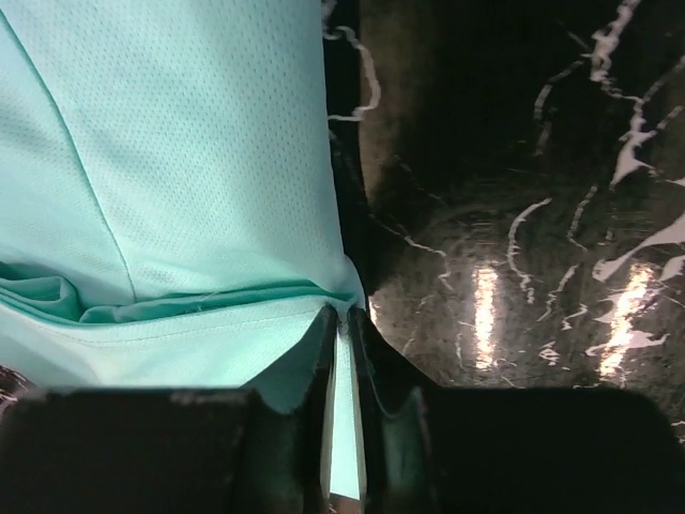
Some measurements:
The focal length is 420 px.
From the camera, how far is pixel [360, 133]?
It's 10.8 cm away.
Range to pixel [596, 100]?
The depth is 8.9 cm.
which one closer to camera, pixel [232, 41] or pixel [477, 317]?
Looks like pixel [232, 41].
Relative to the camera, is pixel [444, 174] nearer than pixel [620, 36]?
no
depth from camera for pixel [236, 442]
Approximately 3.9 cm.
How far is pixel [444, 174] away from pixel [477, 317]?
Estimated: 5.9 cm.
